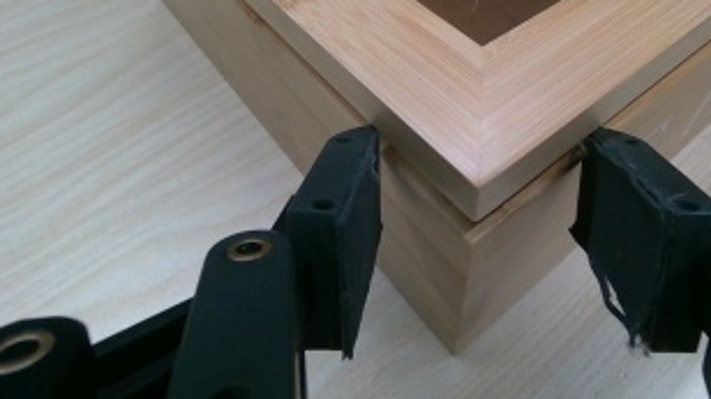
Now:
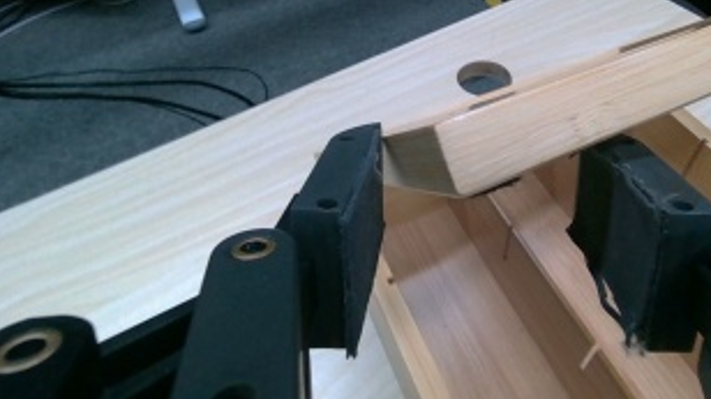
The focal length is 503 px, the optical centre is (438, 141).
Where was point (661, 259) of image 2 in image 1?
on the gripper
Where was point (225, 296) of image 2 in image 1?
on the gripper
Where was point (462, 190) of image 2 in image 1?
moved
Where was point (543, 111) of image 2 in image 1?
moved
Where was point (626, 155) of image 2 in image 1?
on the gripper
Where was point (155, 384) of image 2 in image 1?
on the gripper
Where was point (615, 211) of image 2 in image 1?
on the gripper
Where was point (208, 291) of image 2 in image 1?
on the gripper
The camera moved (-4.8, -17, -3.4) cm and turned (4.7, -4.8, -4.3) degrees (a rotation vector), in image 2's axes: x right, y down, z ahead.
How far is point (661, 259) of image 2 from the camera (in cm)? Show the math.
Match in image 1: it moves with the camera, so can't triangulate
Depth ≈ 7.3 cm
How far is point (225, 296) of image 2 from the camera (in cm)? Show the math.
Match in image 1: it moves with the camera, so can't triangulate
Depth ≈ 5.9 cm
